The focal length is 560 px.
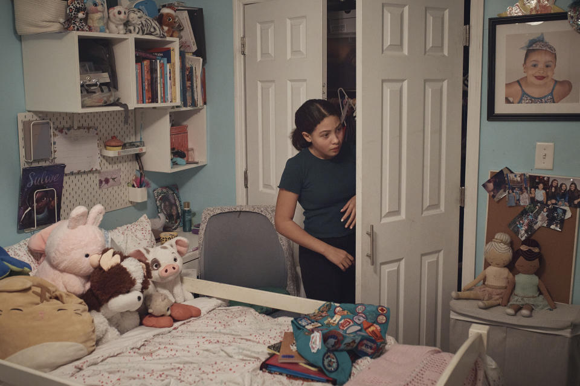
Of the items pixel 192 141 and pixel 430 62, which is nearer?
pixel 430 62

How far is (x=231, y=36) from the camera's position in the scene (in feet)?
10.5

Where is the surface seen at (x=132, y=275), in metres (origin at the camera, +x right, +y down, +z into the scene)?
(-0.60, 0.32, 2.12)

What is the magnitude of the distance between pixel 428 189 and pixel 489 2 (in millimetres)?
888

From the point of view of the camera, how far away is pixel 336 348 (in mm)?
1772

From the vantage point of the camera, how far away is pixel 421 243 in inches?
104

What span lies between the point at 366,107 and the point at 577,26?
35.8 inches

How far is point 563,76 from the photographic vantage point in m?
2.37

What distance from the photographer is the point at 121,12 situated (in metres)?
2.56

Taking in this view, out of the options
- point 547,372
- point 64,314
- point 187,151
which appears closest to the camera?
point 64,314

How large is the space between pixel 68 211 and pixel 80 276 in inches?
27.8

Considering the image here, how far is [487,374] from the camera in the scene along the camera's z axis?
1789 millimetres

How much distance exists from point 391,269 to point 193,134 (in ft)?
5.02

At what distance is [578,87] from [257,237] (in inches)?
64.5

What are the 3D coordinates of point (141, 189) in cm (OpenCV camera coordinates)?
(-82, -2, 307)

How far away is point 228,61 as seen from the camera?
3.25 m

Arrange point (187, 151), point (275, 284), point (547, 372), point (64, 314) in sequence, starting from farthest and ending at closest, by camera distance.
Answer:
point (187, 151) > point (275, 284) > point (547, 372) > point (64, 314)

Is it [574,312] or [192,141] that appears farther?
[192,141]

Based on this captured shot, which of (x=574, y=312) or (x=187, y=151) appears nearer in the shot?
(x=574, y=312)

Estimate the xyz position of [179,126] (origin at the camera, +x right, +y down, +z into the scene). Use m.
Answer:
(-0.66, -0.40, 3.33)

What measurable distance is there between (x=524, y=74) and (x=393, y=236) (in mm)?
929

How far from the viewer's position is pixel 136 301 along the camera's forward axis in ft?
6.82

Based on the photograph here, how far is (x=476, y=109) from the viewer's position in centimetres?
260
